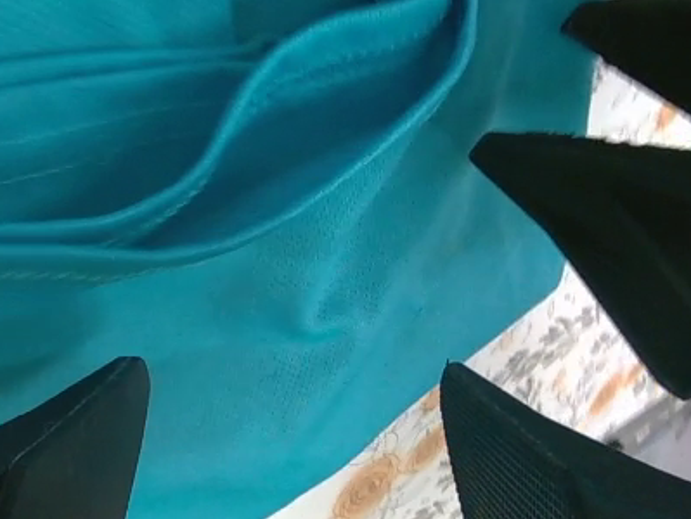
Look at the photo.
1. depth from camera for the spot at pixel (631, 355)
In cm, please.
Along the camera's viewing axis, the spot at pixel (631, 355) is 49.2 centimetres out.
2. distance from camera to the spot at pixel (127, 175)? In cm, please.
The distance from the camera to the spot at pixel (127, 175) is 13.7 centimetres.
3. From the camera's point of view, is the spot at pixel (227, 258) or the spot at pixel (567, 346) farther away?
Between the spot at pixel (567, 346) and the spot at pixel (227, 258), the object deeper in the scene is the spot at pixel (567, 346).
4. Which of the two, the spot at pixel (161, 89) or the spot at pixel (631, 296), is further from the camera?
Of the spot at pixel (161, 89) and the spot at pixel (631, 296), the camera is farther from the spot at pixel (631, 296).
5. What's the distance to the spot at pixel (21, 57) from the camera position? In cm, please.
The depth of the spot at pixel (21, 57) is 11.7 centimetres.
6. From the spot at pixel (227, 258), how far is the spot at pixel (631, 296)? In cm, please.
distance from the spot at pixel (227, 258) to the spot at pixel (631, 296) is roughly 9.7 centimetres
7. Distance of the spot at pixel (161, 89) relative to the spot at pixel (631, 355)? In cm, please.
The distance from the spot at pixel (631, 355) to the spot at pixel (161, 89) is 44.1 centimetres.
